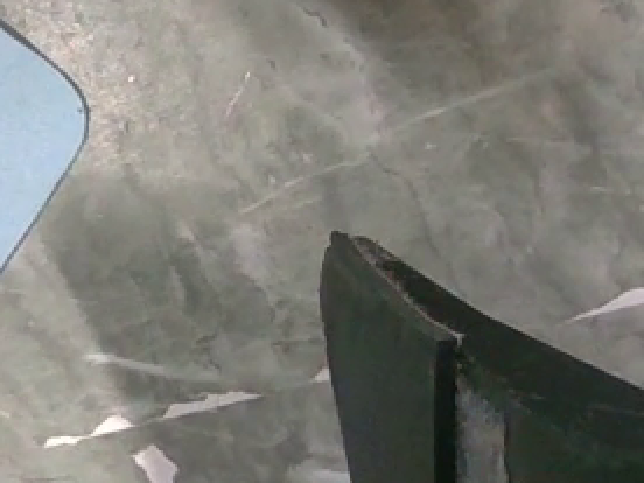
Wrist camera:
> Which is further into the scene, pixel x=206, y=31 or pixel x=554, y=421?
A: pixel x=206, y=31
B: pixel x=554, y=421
A: pixel x=206, y=31
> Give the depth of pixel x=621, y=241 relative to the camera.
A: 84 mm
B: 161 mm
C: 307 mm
B: 161 mm
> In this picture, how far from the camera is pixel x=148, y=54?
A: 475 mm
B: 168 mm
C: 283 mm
B: 168 mm
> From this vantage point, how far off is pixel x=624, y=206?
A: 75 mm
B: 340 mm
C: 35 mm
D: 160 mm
D: 160 mm
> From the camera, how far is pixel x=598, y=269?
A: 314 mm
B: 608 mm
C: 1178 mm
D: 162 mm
D: 162 mm
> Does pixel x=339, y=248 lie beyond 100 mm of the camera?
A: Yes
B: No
A: Yes
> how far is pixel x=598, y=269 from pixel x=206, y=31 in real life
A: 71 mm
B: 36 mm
A: 71 mm
